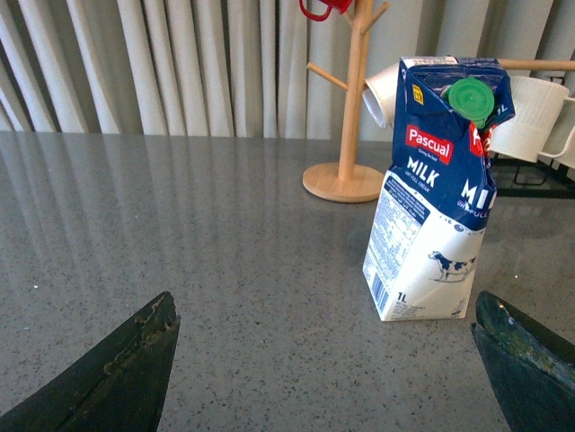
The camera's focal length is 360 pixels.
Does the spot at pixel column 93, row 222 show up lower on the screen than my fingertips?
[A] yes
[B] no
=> B
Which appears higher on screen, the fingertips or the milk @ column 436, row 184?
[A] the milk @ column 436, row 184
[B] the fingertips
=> A
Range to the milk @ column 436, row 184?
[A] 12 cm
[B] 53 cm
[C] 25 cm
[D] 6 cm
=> C
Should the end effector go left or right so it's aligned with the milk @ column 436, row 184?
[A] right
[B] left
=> A
